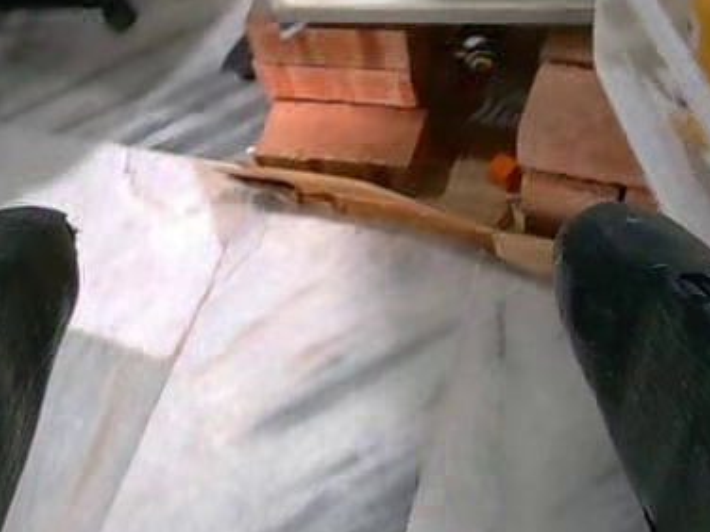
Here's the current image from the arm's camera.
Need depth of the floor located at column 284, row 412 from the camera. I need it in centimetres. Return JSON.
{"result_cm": 85.6}
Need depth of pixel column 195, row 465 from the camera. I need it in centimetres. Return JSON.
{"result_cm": 84.4}
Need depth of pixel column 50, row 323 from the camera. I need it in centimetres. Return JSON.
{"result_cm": 9.0}
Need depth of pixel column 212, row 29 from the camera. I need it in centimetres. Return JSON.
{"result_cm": 119.1}
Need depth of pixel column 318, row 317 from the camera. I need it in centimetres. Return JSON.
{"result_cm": 89.8}
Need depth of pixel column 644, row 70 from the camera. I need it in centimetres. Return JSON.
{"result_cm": 59.8}
